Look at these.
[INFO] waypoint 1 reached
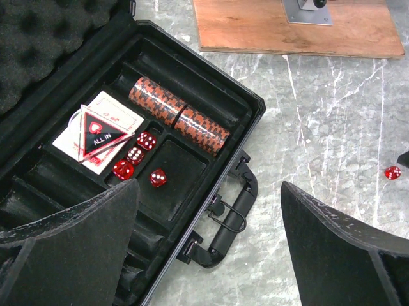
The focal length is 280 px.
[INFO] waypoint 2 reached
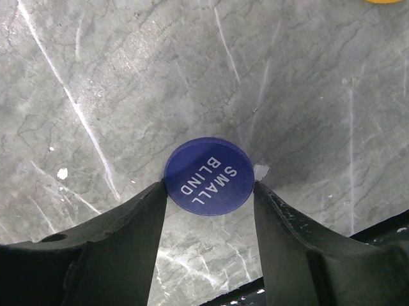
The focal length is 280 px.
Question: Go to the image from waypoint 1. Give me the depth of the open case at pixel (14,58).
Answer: 297mm.

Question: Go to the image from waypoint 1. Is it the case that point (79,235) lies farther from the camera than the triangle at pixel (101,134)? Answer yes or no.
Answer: No

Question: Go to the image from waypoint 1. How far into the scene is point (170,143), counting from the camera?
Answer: Somewhere near 380mm.

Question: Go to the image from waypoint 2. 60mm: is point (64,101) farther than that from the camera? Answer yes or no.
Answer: Yes

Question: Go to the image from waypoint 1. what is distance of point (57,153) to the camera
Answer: Close to 330mm.

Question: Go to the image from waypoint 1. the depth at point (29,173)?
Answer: Approximately 329mm.

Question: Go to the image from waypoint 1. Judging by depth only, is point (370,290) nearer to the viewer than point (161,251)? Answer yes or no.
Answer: Yes

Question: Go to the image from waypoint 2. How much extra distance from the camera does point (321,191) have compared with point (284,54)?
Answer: Estimated 32mm.

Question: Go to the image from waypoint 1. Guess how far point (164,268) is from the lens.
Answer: That's 294mm.

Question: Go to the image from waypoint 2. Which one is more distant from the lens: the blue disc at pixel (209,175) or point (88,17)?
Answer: The blue disc at pixel (209,175) lies farther out.

